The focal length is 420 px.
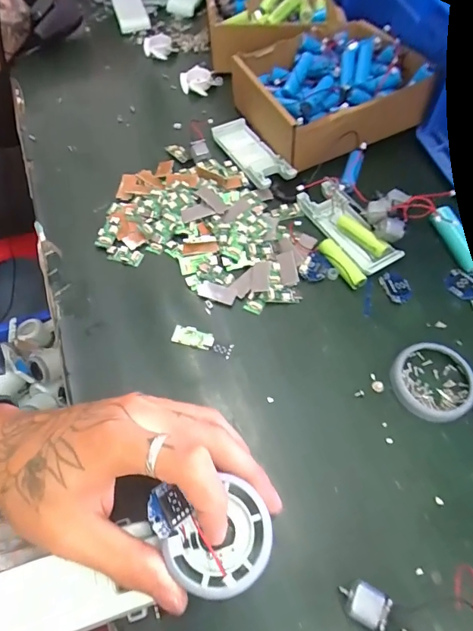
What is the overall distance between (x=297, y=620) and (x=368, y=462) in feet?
0.339

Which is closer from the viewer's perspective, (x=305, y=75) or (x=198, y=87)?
(x=305, y=75)

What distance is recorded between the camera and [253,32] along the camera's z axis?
0.460 m

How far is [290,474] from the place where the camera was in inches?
11.25

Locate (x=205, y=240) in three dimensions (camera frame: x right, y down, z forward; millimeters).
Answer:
(-27, -65, 371)

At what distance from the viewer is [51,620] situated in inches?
8.63

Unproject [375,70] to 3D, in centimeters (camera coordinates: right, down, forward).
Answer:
(14.1, -24.8, 43.1)

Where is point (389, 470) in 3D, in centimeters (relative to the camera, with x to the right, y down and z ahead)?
(10.3, 10.4, 28.6)

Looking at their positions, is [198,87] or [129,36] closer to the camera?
[198,87]

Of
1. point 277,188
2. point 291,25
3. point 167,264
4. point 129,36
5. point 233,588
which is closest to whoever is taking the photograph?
point 233,588

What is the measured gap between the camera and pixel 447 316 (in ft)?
1.131

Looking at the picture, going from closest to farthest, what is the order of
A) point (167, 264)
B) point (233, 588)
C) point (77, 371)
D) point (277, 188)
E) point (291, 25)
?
point (233, 588) → point (77, 371) → point (167, 264) → point (277, 188) → point (291, 25)

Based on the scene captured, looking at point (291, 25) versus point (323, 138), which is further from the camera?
point (291, 25)

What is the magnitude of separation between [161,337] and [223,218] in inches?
4.84

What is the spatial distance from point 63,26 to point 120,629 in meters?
0.605

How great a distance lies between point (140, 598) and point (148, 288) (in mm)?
219

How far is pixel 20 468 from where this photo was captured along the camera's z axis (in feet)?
0.734

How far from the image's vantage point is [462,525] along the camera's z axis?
0.269 meters

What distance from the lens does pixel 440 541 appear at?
265mm

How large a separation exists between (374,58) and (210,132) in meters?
0.183

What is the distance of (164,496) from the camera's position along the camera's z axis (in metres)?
0.215

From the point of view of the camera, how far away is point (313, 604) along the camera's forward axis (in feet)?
0.812

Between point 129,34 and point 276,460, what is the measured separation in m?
0.534
